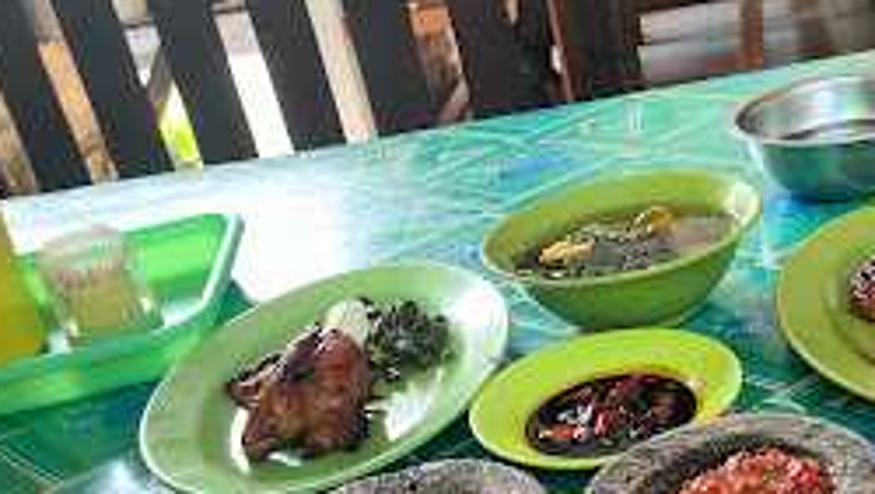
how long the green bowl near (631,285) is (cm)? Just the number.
13.3

